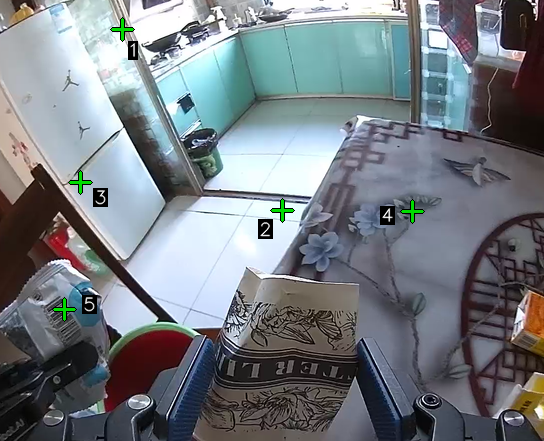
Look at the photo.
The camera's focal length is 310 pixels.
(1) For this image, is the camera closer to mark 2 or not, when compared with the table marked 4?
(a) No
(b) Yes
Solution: a
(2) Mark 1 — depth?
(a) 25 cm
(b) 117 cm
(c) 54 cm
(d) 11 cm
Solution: b
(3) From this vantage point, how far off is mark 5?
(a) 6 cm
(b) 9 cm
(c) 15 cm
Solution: c
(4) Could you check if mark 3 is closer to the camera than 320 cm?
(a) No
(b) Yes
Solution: b
